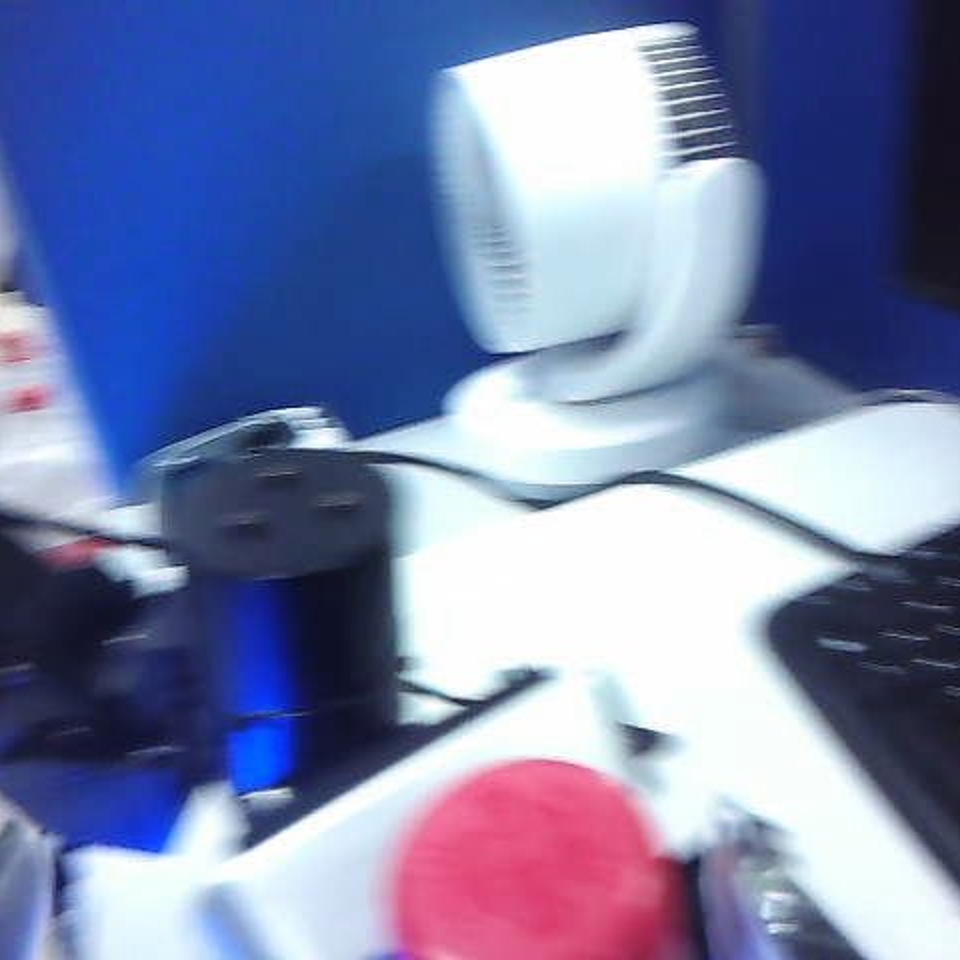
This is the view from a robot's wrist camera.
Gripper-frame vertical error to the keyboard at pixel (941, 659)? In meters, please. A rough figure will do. Down 0.18 meters.
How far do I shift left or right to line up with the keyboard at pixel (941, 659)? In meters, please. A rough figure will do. Right 0.21 meters.
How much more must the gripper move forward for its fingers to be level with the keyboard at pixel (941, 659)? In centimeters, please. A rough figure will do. 23 centimeters.
